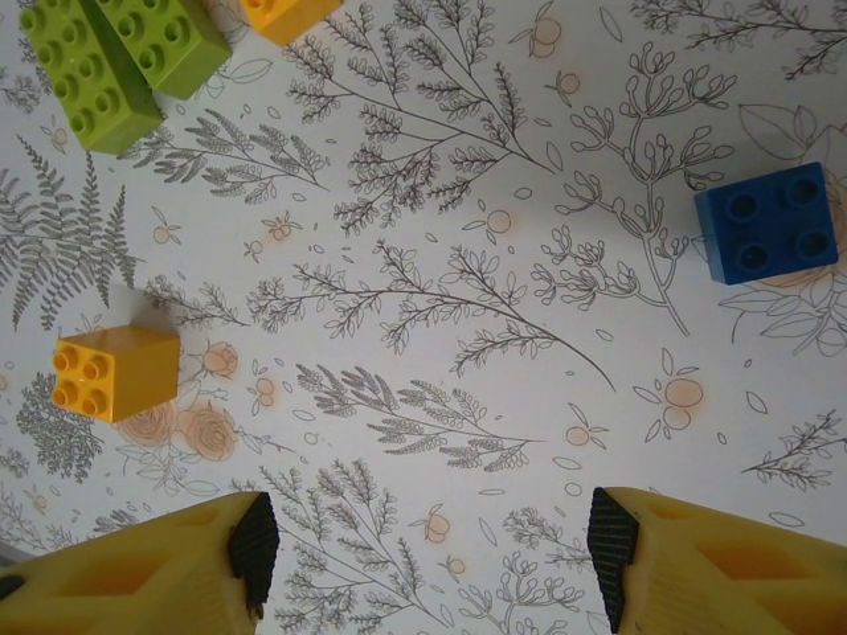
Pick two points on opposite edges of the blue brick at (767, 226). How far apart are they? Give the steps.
True span ≈ 3.1 cm
Endpoints: (757, 176), (778, 274)
Span in pixels = sqrt((778 - 757)^2 + (274 - 176)^2) = 100 px
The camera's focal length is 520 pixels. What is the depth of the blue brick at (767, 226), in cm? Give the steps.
Distance = focal length * true span / span in pixels = 520 * 3.1 / 100 = 16.1 cm
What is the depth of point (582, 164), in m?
0.19
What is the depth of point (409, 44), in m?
0.20
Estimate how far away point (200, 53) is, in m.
0.21
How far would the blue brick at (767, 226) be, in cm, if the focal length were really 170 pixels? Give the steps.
Distance = focal length * true span / span in pixels = 170 * 3.1 / 100 = 5.3 cm
